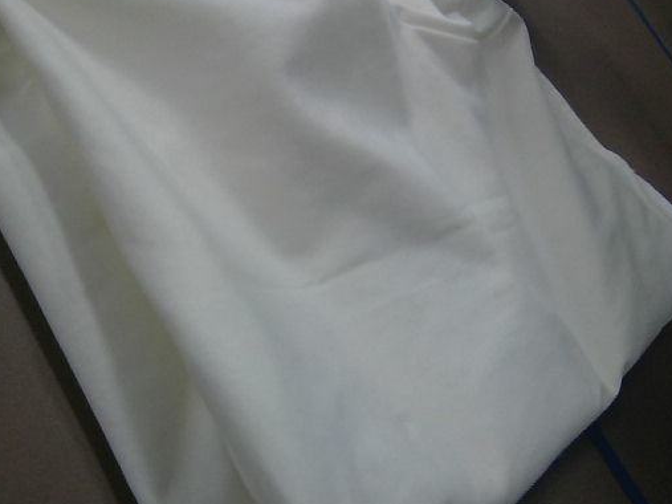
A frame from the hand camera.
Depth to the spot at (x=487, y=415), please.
It's roughly 21.7 centimeters from the lens.

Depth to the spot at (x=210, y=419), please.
It's roughly 17.9 centimeters from the lens.

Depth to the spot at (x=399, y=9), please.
It's roughly 28.5 centimeters from the lens.

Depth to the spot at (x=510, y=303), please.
It's roughly 24.8 centimeters from the lens.

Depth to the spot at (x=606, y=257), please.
It's roughly 30.4 centimeters from the lens.

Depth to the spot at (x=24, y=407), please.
It's roughly 16.3 centimeters from the lens.

